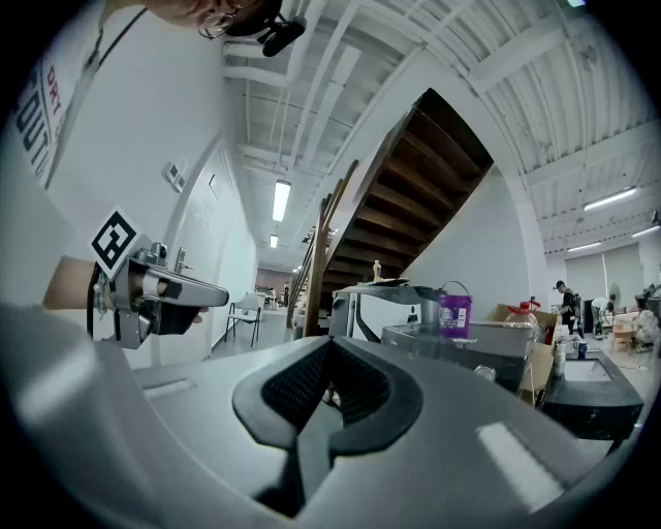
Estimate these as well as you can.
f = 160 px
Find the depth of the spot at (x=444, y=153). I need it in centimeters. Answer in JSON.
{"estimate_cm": 120}
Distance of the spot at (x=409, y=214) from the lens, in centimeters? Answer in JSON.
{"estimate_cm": 165}
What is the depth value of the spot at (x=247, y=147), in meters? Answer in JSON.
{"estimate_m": 1.32}
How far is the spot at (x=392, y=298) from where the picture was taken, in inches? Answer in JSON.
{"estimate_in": 38}
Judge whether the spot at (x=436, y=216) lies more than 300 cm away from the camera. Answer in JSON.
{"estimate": false}
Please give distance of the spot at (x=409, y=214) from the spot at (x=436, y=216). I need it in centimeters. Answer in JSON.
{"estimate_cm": 46}
